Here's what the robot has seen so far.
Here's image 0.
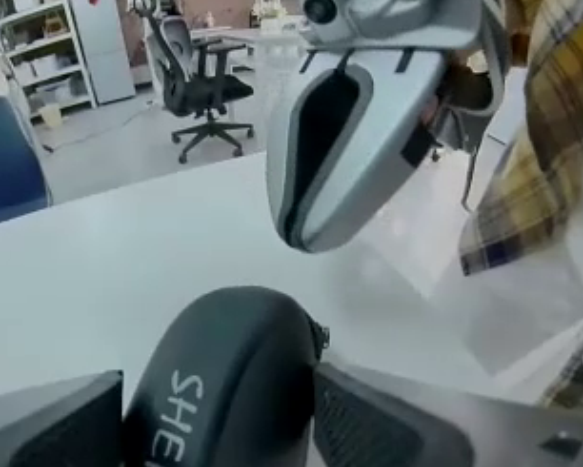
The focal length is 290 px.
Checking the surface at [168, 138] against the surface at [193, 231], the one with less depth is the surface at [193, 231].
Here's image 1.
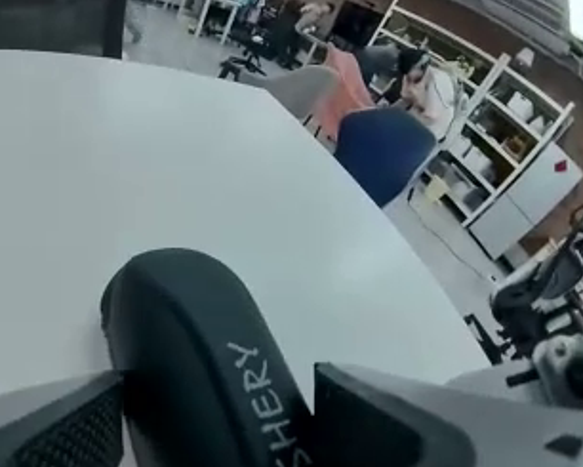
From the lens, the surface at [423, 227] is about 311 cm away.
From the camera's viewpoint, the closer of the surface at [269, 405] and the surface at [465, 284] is the surface at [269, 405].
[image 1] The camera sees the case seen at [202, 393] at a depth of 9 cm.
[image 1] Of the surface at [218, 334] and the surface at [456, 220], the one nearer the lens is the surface at [218, 334].
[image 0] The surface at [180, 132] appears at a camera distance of 224 cm.
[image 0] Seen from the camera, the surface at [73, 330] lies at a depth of 15 cm.
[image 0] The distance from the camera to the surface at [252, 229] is 25 cm.
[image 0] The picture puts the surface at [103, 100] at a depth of 308 cm.
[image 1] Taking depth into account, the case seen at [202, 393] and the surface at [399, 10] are 564 cm apart.
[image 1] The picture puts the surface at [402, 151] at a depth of 116 cm.
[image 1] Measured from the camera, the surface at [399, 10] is 401 cm away.
